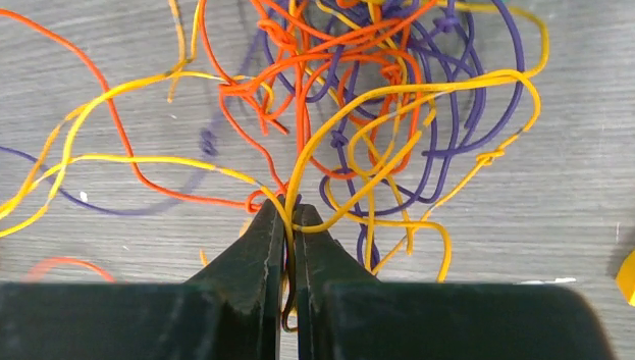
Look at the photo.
What's the camera depth reading for the surface at <221, 96>? -> 19.7 centimetres
Which is farther away in this picture, the surface at <575, 5> or the surface at <112, 47>? -> The surface at <112, 47>
Estimate the camera's range to the surface at <150, 220>. -> 23.8 centimetres
What's the camera depth reading for the surface at <560, 222>? -> 18.2 centimetres
Is the surface at <394, 234> further back in the scene than the surface at <207, 250>? (Y/N) -> N
Roughly how far is the surface at <221, 96> from the surface at <560, 222> in the actual scene? -> 15.2 centimetres
